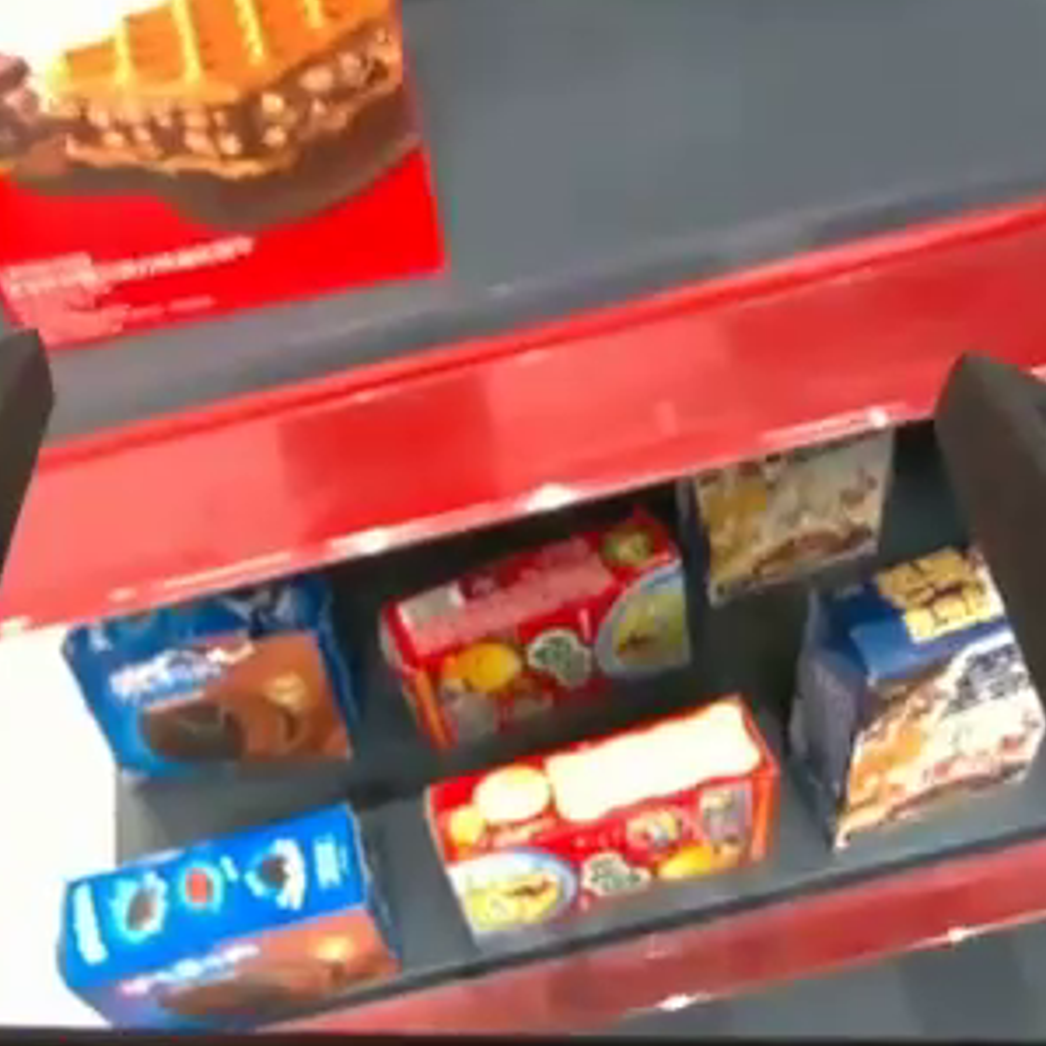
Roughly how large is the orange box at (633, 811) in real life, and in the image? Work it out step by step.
Physical span ≈ 13.9 cm
Edge pixels: (446, 866), (775, 770)
Apparent span = √((775 - 446)² + (866 - 770)²) = 343 px
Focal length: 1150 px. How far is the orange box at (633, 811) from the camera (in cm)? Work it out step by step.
Distance from the camera = focal length × physical span / apparent span = 1150 × 13.9 / 343 = 46.6 cm
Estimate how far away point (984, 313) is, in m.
0.230
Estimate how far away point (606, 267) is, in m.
0.228
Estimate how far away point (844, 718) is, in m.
0.436
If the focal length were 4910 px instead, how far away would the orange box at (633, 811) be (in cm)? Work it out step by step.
Distance from the camera = focal length × physical span / apparent span = 4910 × 13.9 / 343 = 199.0 cm
